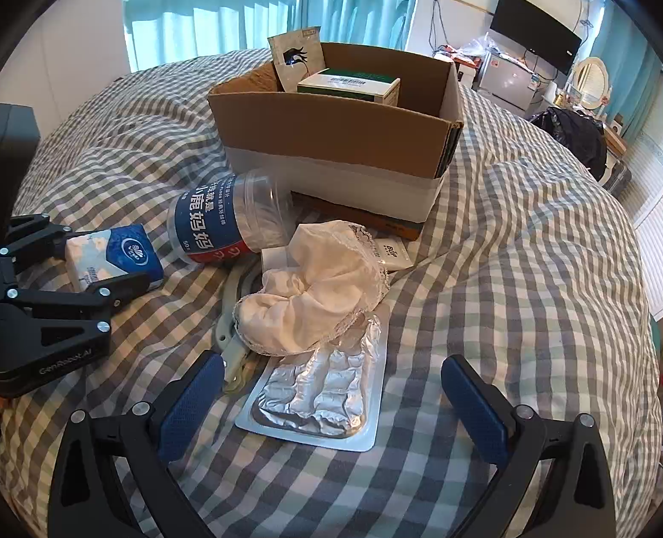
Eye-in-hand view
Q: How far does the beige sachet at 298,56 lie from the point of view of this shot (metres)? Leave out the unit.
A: 0.227
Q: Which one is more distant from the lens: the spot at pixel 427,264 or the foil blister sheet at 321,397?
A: spot at pixel 427,264
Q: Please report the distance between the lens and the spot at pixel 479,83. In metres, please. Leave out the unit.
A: 1.157
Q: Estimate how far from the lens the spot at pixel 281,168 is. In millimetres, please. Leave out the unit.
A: 186
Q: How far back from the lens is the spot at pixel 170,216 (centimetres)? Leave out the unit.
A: 15.8
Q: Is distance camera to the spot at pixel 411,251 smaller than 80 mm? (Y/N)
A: N.
